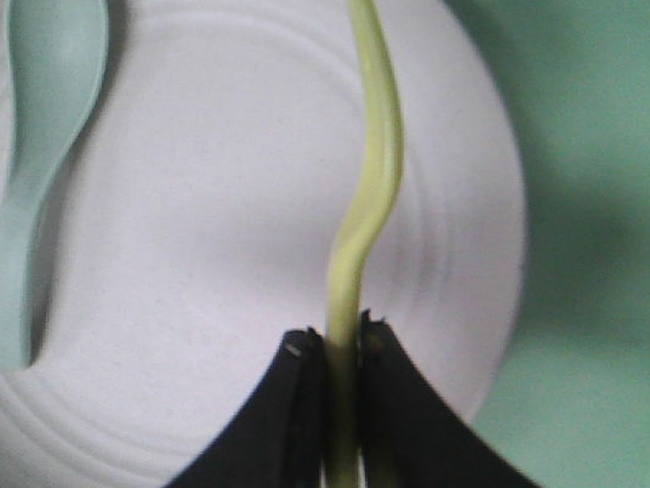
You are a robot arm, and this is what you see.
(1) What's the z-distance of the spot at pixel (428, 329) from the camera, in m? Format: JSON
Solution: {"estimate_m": 0.22}
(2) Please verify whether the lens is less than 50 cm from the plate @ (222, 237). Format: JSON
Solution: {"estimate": true}
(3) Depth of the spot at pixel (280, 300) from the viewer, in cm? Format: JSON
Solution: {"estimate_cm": 22}
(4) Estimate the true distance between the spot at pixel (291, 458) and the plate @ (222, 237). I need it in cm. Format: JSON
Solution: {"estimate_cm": 15}
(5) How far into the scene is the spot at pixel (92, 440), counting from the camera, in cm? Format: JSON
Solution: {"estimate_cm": 23}
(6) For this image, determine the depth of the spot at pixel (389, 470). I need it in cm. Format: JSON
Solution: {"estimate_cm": 8}
